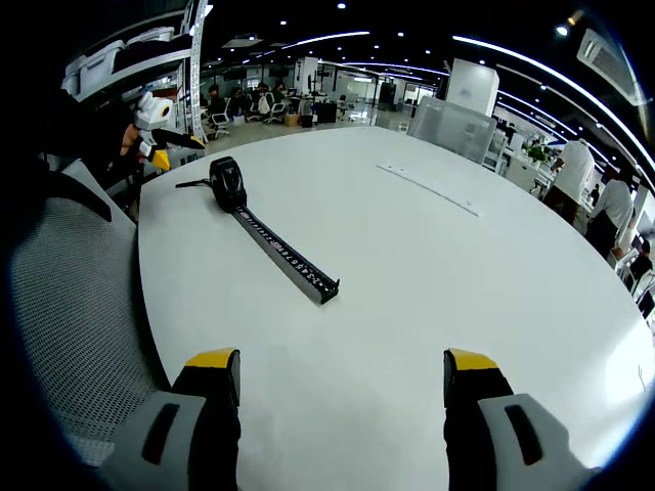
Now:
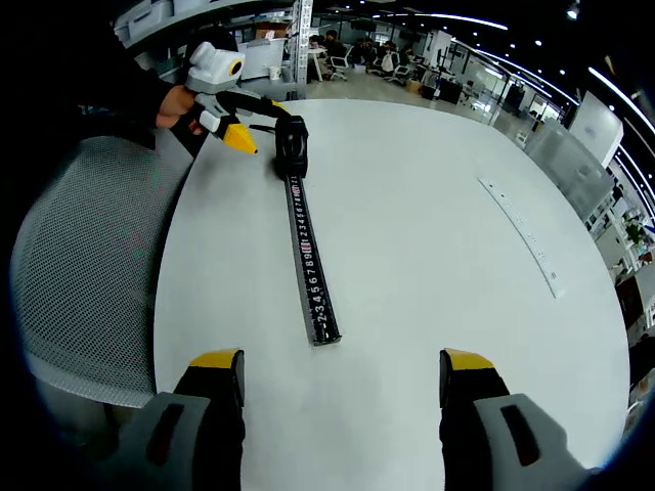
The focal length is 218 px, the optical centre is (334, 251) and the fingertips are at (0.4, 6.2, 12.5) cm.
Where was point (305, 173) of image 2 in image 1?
[246, 202]
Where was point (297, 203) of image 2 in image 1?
[251, 222]
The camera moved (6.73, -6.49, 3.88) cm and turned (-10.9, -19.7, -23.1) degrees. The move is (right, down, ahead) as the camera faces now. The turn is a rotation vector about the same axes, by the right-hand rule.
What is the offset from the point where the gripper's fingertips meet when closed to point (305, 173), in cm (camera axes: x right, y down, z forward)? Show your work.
Match in image 1: (246, 202)
Lens distortion: too large to triangulate
Depth by eye ≈ 30.7 cm
Right of the camera ≈ -4.4 cm
Down from the camera ≈ -11.7 cm
Offset = (right, down, depth) - fingertips = (-4.4, -11.7, 30.7) - (0.4, 6.2, 12.5) = (-4.8, -17.9, 18.2) cm
Between the fingers? no
